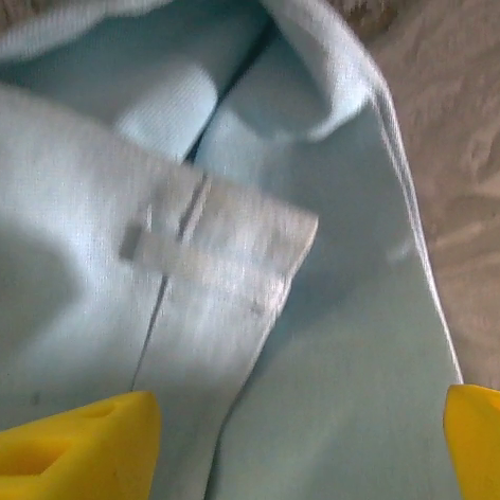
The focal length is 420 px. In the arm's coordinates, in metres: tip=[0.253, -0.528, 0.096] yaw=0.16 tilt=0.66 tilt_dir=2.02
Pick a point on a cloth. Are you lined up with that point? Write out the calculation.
Cloth: pixel (351, 351)
Going straight down, the gripper lands at: (336, 379)
Gap right in the picture ≈ 0.005 m
Gap up in the picture ≈ 0.010 m
Picture right, in the arm's axes = (cos(yaw), sin(yaw)) = (cos(0.16), sin(0.16)) = (0.987, 0.159)
Picture up, in the arm's axes = (-sin(yaw), cos(yaw)) = (-0.159, 0.987)
Move = gap right · picture right + gap up · picture up = 0.005 · (0.987, 0.159) + 0.010 · (-0.159, 0.987) = (0.003, 0.011) m
Target = tip + move = (0.253, -0.528) + (0.003, 0.011) = (0.256, -0.517) m
Length of the move = √(0.003² + 0.011²) = 0.011 m
Lined up (within 0.02 m)? 0.011 < 0.02, so yes
